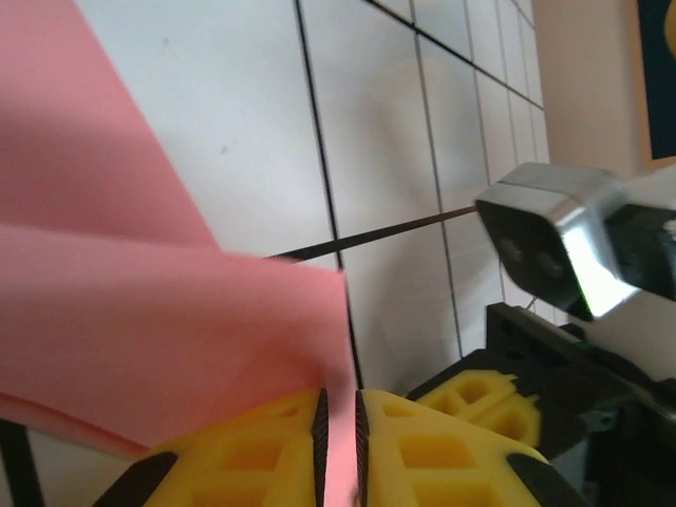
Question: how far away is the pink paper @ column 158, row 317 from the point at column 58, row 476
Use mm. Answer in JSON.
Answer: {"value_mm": 32}

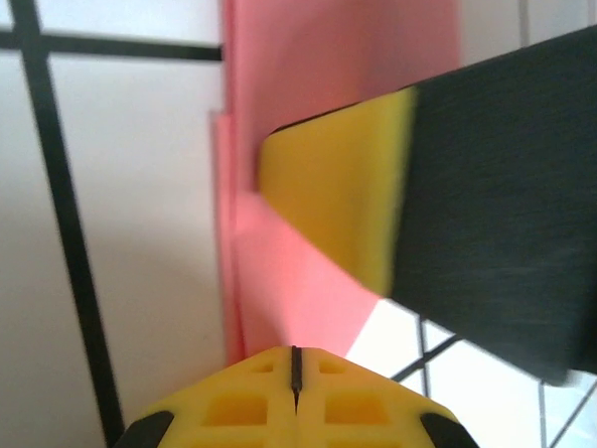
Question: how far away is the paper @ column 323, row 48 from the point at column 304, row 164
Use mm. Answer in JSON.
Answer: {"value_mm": 46}

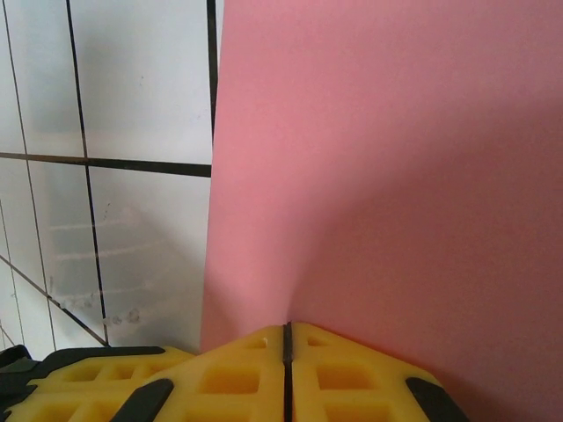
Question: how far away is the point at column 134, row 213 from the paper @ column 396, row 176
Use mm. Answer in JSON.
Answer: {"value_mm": 114}

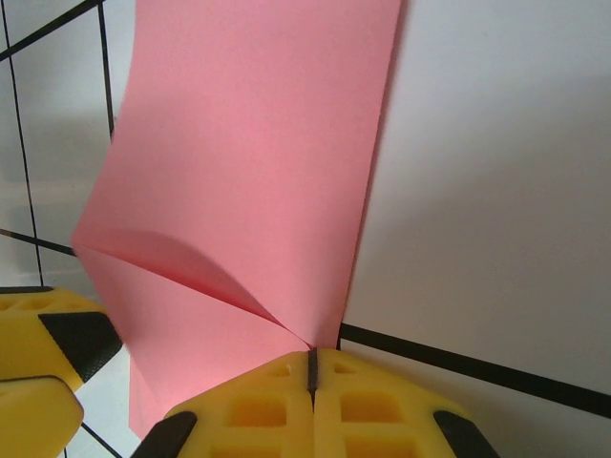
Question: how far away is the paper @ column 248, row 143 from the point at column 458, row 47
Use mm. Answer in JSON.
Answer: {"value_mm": 55}

